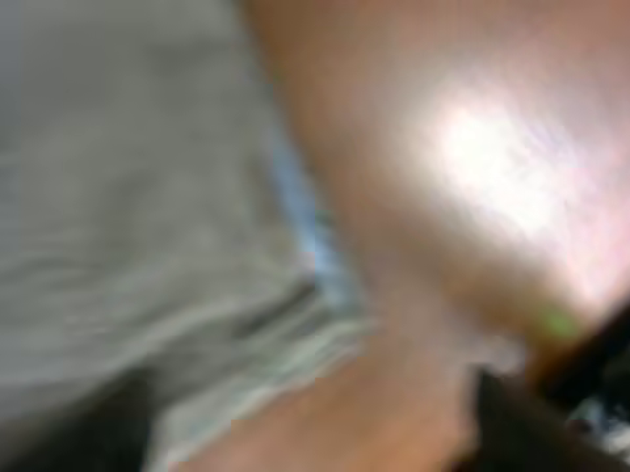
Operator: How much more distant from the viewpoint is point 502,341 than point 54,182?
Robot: 0.117 m
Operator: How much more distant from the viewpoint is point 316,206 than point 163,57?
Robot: 0.043 m
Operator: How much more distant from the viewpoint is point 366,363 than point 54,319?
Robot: 0.067 m
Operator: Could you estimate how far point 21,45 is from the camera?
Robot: 0.176 m
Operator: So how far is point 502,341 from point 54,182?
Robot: 0.301 m
